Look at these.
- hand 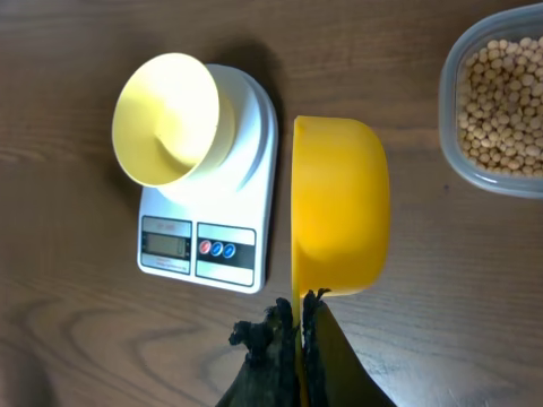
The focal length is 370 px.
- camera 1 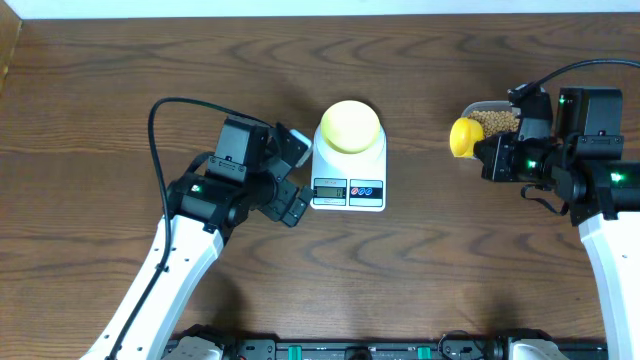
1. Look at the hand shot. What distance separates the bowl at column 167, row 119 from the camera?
0.369 m
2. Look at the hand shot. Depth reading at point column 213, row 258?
0.364 m
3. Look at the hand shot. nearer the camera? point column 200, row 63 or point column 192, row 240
Point column 200, row 63
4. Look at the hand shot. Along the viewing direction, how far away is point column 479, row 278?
0.278 m
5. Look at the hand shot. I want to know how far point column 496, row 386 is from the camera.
0.267 m
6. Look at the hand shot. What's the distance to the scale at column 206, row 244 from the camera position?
0.367 m
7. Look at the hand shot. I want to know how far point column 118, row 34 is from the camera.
0.480 m
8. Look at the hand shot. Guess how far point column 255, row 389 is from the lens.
0.061 m
